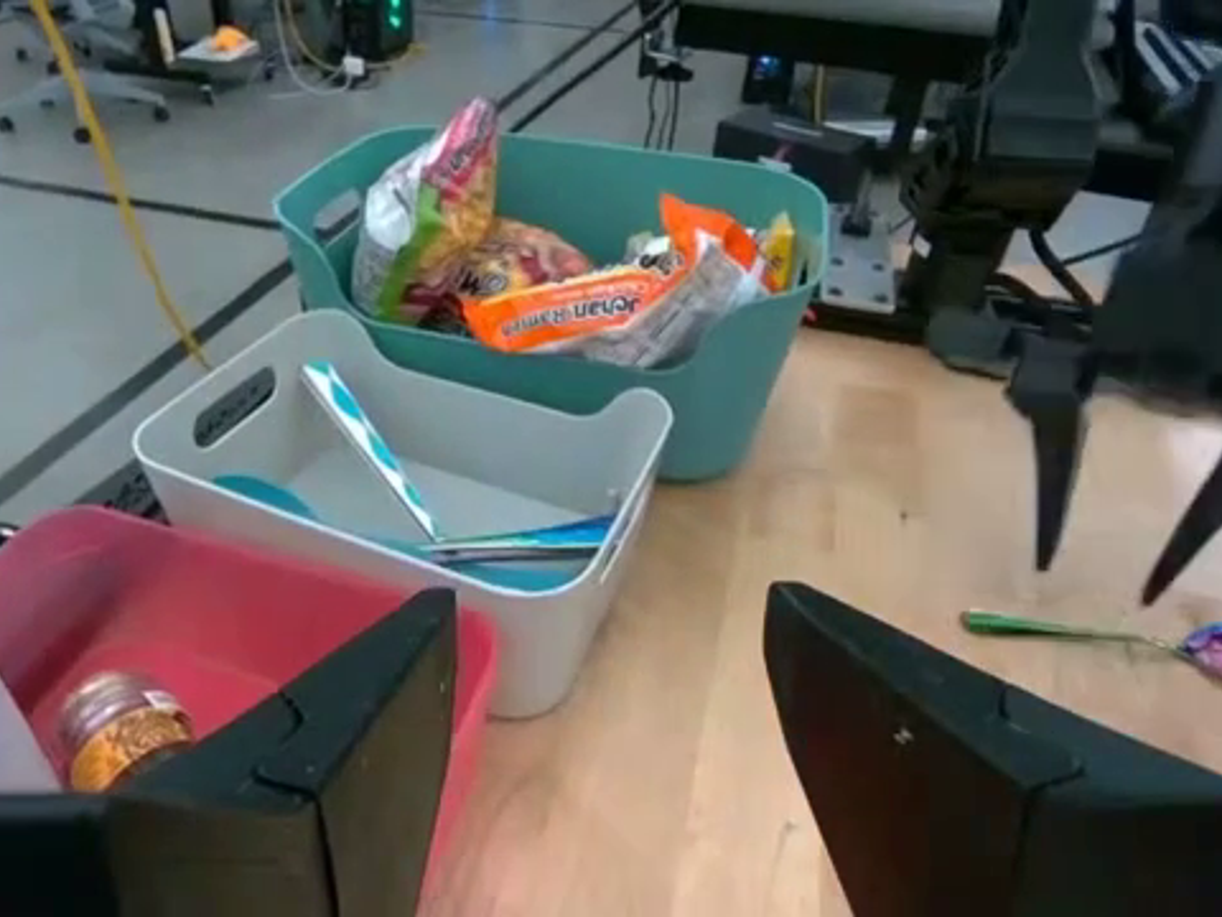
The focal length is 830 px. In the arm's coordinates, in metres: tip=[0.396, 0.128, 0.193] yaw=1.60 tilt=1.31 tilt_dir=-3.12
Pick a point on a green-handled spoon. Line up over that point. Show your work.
Green-handled spoon: at (1134, 635)
Going straight down, the gripper lands: below the picture
Gap right in the picture ≈ 0.263 m
Gap up in the picture ≈ 0.177 m
Picture right, in the arm's axes = (cos(yaw), sin(yaw)) = (cos(1.60), sin(1.60)) = (-0.029, 1.000)
Picture up, in the arm's axes = (-sin(yaw), cos(yaw)) = (-1.000, -0.029)
Move = gap right × picture right + gap up × picture up = 0.263 × (-0.029, 1.000) + 0.177 × (-1.000, -0.029) = (-0.185, 0.258) m
Target = tip + move = (0.396, 0.128) + (-0.185, 0.258) = (0.211, 0.386) m
Length of the move = √((-0.185)² + 0.258²) = 0.317 m
Already lined up (within 0.02 m)? 0.317 ≥ 0.02, so no
